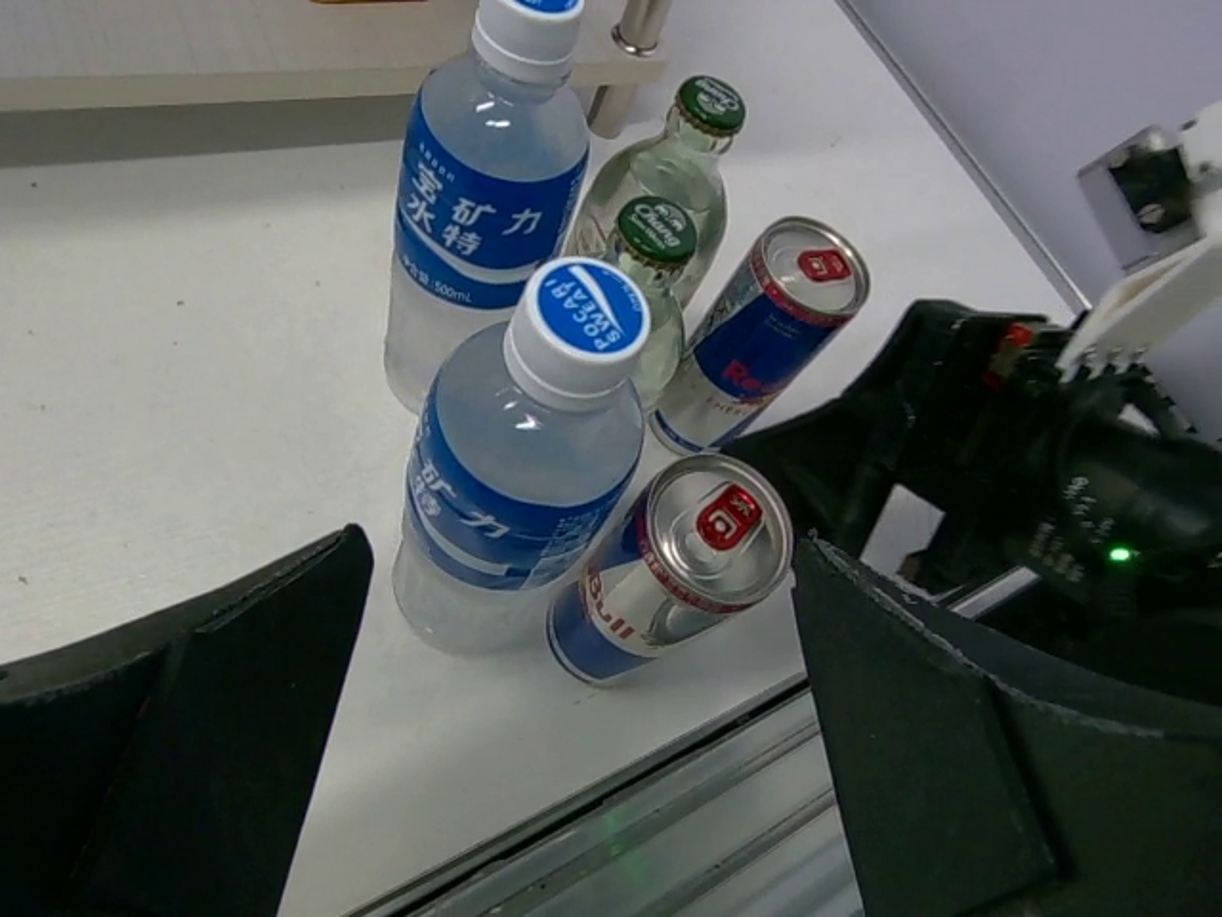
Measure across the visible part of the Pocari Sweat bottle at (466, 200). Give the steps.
True size ≈ 6.1 cm
Opposite edges: (398, 192), (570, 214)
Size in pixels = √((570 − 398)² + (214 − 192)²) = 173 px
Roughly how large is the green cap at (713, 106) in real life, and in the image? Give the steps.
True size ≈ 2.6 cm
Opposite edges: (681, 90), (744, 122)
Size in pixels = √((744 − 681)² + (122 − 90)²) = 71 px
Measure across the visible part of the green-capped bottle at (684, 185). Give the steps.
True size ≈ 5.0 cm
Opposite edges: (617, 154), (724, 204)
Size in pixels = √((724 − 617)² + (204 − 154)²) = 118 px
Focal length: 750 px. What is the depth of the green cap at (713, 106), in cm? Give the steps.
Depth = focal length × true size ÷ size in pixels = 750 × 2.6 ÷ 71 = 27.5 cm
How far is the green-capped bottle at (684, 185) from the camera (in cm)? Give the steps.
Depth = focal length × true size ÷ size in pixels = 750 × 5.0 ÷ 118 = 31.8 cm
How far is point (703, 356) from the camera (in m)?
0.345
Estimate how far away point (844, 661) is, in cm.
11.8
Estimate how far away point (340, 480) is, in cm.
34.2
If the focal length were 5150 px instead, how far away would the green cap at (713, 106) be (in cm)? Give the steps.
Depth = focal length × true size ÷ size in pixels = 5150 × 2.6 ÷ 71 = 188.6 cm
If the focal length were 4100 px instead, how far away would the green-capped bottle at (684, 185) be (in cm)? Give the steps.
Depth = focal length × true size ÷ size in pixels = 4100 × 5.0 ÷ 118 = 173.7 cm
